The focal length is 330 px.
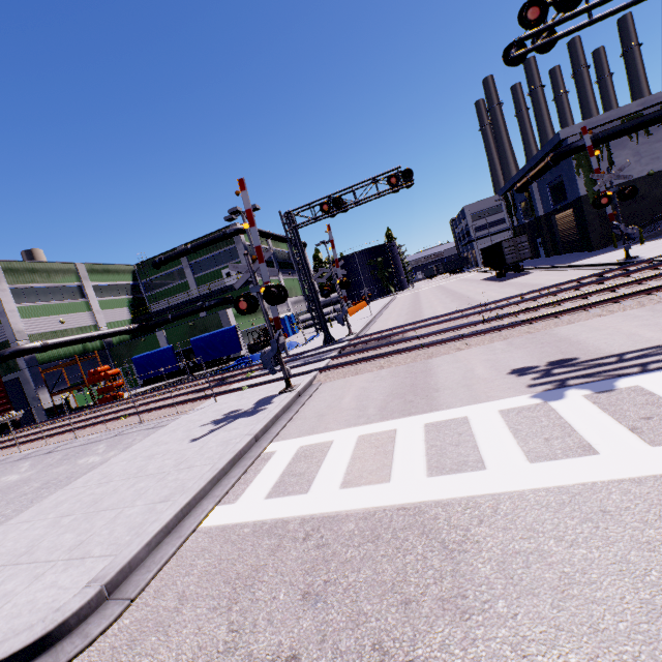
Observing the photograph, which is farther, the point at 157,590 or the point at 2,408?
the point at 2,408

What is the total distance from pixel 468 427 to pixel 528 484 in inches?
73.2

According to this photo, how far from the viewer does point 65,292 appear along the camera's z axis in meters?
34.9

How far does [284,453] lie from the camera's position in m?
7.33

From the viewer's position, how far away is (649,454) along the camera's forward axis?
4.02 m

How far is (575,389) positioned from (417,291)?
182ft

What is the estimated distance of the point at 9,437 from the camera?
25.0 metres

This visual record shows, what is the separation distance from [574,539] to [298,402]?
27.2 ft

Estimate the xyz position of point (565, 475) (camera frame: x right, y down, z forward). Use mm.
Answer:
(2909, 1791, 4109)

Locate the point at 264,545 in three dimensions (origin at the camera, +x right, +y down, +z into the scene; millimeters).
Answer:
(-913, 2936, 4527)

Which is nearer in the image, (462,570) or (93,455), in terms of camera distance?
(462,570)

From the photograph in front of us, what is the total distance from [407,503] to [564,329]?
338 inches

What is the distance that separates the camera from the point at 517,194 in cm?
4441

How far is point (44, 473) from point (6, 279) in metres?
27.1

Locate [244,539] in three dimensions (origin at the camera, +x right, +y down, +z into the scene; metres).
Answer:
(-1.25, 3.02, 4.79)

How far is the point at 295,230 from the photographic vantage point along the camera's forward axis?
21000 millimetres

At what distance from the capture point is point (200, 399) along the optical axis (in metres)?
15.6

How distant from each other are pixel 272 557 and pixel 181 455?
5.25 meters

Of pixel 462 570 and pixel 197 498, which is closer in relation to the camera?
pixel 462 570

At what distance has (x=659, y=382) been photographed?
5.55 m

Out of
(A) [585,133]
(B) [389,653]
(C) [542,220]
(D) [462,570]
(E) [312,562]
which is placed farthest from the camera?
(C) [542,220]

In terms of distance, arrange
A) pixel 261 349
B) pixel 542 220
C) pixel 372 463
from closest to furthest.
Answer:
pixel 372 463 < pixel 261 349 < pixel 542 220

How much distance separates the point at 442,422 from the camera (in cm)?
650
